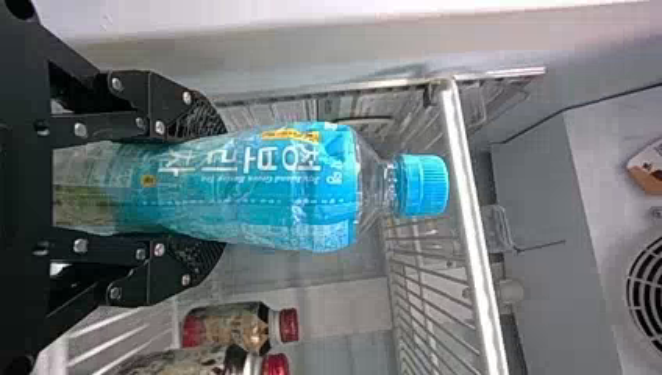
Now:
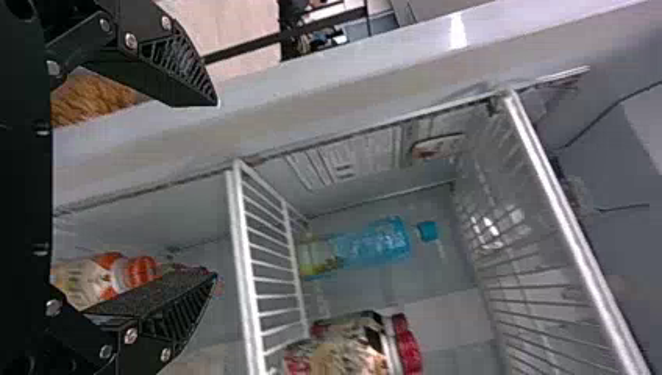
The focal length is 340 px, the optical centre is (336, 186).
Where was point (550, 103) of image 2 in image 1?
[493, 105]
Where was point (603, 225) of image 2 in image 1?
[517, 232]
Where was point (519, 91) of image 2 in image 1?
[461, 83]
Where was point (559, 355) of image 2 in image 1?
out of view
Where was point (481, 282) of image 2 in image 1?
[390, 273]
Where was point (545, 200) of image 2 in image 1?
[461, 229]
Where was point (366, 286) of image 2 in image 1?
[270, 262]
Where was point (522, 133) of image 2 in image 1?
[452, 141]
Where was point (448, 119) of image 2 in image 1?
[376, 100]
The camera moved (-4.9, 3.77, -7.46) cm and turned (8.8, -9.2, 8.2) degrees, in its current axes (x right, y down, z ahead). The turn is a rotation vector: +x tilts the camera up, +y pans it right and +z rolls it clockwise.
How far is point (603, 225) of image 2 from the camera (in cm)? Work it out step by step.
Same point in image 1: (517, 232)
Lens distortion: small
With the camera's turn undone = (517, 232) rotated by (-8.8, 9.2, -8.2) degrees = (611, 260)
Shift in y = 260 - 225 = 35 px
Pixels from centre = 260 - 186 = 74 px
Depth = (focal length × move down - pixels from centre × move ahead) / shift = (340 × 3.77 - 74 × (-7.46)) / 35 = (1281.8 - (-552.04)) / 35 = 1833.84 / 35 = 52.4 cm
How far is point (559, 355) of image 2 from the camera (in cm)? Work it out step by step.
Same point in image 1: out of view, so can't triangulate
Estimated depth ≈ 35.6 cm
